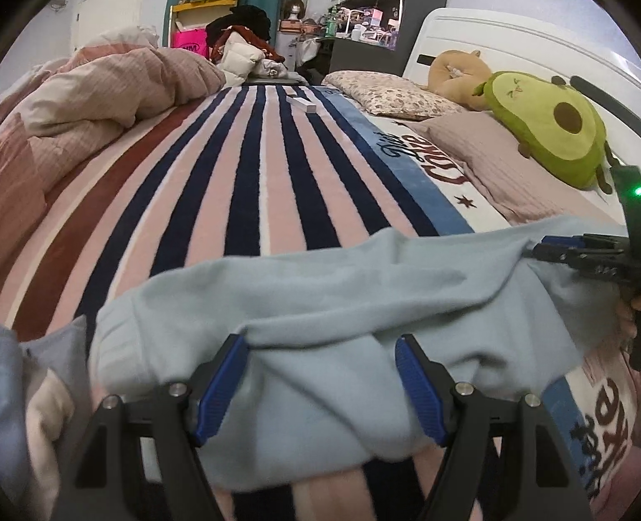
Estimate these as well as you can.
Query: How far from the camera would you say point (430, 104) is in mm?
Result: Roughly 633 mm.
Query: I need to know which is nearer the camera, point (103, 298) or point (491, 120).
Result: Point (103, 298).
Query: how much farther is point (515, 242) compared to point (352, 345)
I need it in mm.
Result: Roughly 116 mm.
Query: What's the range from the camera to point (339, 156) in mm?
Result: Roughly 388 mm.
